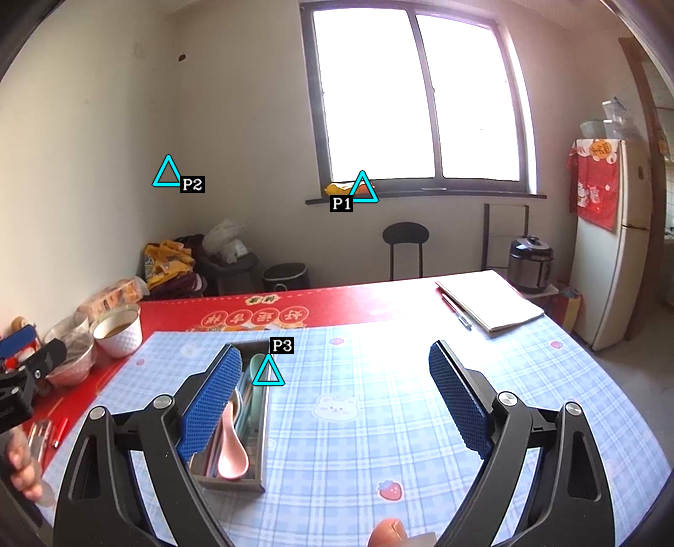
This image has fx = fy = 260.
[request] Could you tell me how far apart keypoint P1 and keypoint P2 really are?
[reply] about 112.5 cm
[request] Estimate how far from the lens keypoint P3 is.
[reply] about 37.8 cm
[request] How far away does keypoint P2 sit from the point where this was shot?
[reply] about 120.5 cm
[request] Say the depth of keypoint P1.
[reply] about 129.9 cm
